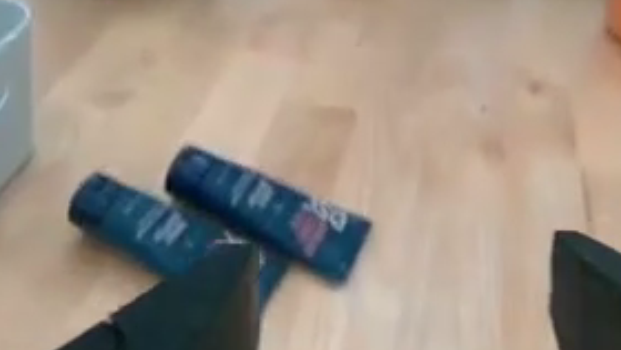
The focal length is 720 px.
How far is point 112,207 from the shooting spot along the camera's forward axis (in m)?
0.337

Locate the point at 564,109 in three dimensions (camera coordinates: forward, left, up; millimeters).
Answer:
(472, -170, 44)

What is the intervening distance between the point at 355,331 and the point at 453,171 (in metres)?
0.131

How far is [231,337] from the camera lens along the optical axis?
0.087 m

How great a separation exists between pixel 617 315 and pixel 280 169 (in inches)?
12.94

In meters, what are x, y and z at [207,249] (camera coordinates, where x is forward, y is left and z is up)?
(0.337, 0.047, -0.034)

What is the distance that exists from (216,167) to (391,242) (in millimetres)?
96

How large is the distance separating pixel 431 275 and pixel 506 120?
15.2 cm

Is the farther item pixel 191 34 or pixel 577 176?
pixel 191 34

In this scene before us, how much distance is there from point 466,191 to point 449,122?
0.216 feet

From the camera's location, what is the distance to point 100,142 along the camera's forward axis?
41.5 cm

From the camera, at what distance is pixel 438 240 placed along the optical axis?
0.371 m

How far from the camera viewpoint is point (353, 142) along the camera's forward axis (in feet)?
1.410

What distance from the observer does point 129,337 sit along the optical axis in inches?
2.87

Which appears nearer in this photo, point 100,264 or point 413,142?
point 100,264

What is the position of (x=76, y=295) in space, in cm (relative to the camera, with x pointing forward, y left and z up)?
(33.0, 10.5, -5.4)

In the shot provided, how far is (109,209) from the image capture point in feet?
1.105

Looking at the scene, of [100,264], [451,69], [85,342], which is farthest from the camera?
[451,69]

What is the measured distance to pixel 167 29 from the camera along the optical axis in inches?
20.39

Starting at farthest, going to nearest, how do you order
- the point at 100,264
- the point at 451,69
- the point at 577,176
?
1. the point at 451,69
2. the point at 577,176
3. the point at 100,264

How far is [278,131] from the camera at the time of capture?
433mm

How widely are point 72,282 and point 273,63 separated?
21.8 centimetres

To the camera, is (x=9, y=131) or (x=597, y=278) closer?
(x=597, y=278)
